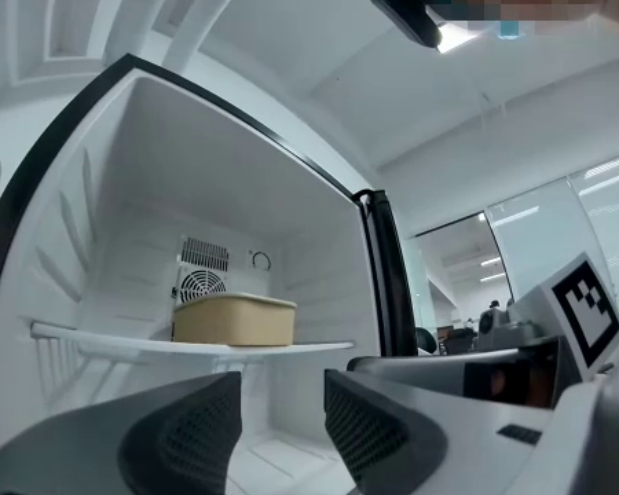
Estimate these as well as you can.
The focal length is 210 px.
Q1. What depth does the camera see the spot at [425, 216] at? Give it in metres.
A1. 2.54m

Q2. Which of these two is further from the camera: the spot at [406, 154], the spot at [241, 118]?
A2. The spot at [406, 154]

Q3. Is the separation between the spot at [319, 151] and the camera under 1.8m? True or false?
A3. True

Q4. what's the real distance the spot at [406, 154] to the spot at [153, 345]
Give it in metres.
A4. 3.44m

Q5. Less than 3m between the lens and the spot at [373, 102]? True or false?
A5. True

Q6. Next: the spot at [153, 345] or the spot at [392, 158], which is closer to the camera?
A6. The spot at [153, 345]

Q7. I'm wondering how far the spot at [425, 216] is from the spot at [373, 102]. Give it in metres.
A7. 1.48m

